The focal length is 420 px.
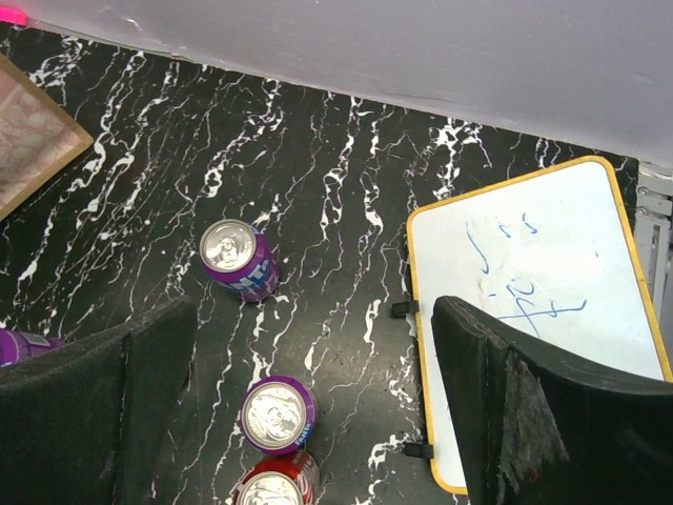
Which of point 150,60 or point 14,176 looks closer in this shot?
point 14,176

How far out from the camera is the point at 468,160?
54.6cm

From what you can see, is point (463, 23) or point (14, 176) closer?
point (463, 23)

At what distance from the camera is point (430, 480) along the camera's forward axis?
1.410 ft

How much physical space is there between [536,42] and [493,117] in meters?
0.122

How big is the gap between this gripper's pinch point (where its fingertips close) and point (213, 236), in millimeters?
277

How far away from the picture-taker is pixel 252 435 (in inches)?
13.60

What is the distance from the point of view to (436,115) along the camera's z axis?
570 mm

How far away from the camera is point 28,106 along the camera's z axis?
0.487 m

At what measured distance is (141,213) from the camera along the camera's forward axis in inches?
21.06

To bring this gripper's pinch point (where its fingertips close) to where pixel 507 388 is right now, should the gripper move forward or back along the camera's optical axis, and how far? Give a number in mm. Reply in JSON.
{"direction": "back", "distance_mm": 58}

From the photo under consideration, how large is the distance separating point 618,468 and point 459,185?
1.652 ft

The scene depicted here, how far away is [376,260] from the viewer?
1.663 feet

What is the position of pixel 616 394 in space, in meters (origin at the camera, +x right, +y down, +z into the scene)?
(0.040, 0.020, 0.059)

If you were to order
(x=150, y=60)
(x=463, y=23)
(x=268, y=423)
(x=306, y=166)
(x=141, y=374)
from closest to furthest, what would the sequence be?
(x=141, y=374) < (x=268, y=423) < (x=463, y=23) < (x=306, y=166) < (x=150, y=60)

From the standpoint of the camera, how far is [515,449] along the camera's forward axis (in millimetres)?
88

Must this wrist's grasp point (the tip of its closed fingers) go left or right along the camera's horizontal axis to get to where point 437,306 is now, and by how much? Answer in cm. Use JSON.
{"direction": "right", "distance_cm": 4.4}

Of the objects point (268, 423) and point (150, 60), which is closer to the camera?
point (268, 423)

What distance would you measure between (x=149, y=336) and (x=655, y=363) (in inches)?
14.87

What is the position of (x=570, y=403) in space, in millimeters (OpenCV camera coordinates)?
(39, 25, 69)

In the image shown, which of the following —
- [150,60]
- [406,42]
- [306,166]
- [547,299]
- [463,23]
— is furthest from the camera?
[150,60]

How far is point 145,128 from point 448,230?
43.6cm

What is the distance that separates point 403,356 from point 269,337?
0.509ft

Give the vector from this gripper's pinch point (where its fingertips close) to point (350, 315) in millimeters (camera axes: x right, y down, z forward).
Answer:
(24, 52, 337)

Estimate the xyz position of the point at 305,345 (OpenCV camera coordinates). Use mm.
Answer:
(-37, 103, 477)

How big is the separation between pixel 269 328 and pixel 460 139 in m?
0.352

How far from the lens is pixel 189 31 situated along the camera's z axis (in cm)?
57.7
